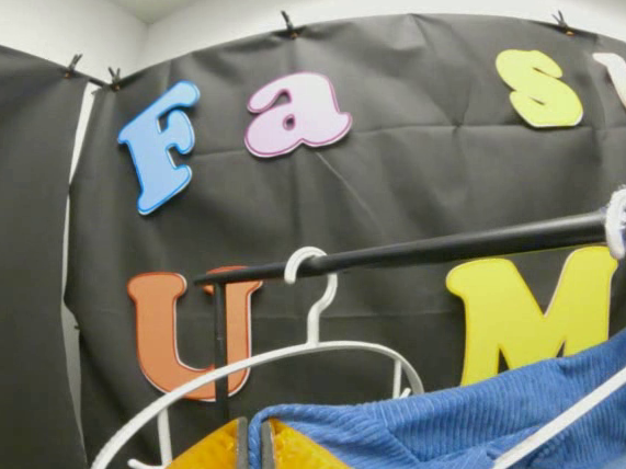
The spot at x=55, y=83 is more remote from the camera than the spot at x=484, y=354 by 221 millimeters.
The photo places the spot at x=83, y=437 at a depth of 562 millimeters.
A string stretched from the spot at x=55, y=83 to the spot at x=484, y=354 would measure 1212 millimeters.
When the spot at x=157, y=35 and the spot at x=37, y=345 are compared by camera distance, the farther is the spot at x=157, y=35.
